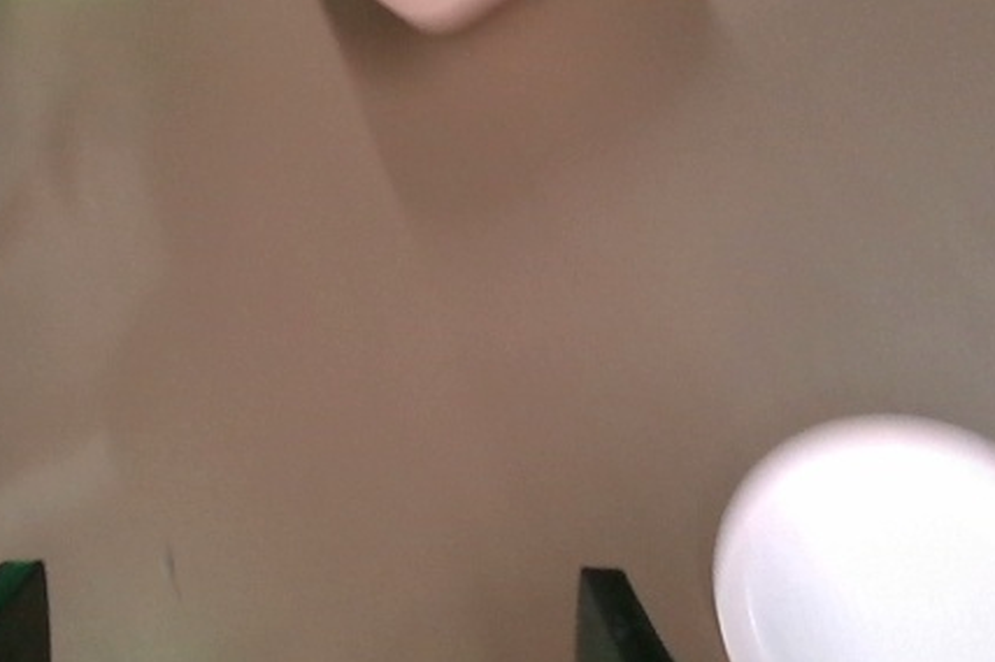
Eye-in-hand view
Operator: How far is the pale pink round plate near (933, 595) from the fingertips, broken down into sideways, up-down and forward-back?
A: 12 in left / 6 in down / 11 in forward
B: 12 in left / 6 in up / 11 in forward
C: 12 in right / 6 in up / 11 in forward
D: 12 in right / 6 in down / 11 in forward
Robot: D: 12 in right / 6 in down / 11 in forward
